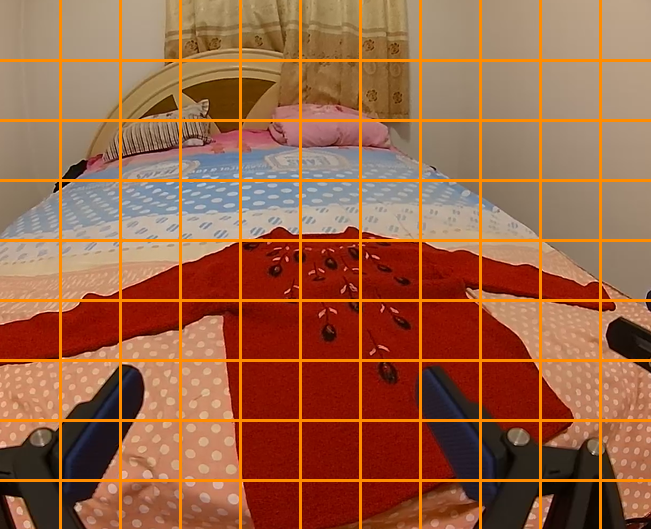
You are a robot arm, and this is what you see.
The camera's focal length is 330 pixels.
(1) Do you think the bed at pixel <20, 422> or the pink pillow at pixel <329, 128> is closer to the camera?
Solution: bed
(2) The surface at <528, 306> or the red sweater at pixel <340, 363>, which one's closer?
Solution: red sweater at pixel <340, 363>
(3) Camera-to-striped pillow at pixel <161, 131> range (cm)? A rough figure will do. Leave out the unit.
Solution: 145
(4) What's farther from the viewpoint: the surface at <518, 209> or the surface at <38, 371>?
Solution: surface at <518, 209>
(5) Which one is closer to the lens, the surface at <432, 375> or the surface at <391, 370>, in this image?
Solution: surface at <432, 375>
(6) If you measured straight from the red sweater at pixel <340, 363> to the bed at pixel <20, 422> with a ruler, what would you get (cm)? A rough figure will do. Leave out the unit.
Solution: 38
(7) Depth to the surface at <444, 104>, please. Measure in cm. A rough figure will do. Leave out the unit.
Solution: 199
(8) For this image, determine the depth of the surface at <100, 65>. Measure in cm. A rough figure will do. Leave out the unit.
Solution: 140
